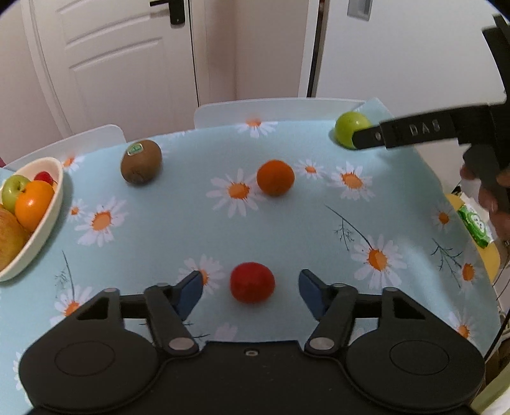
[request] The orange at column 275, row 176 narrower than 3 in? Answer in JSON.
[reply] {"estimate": true}
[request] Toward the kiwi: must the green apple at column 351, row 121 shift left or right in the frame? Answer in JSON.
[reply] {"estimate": "left"}
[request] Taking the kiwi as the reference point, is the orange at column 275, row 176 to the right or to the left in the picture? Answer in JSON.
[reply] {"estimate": "right"}
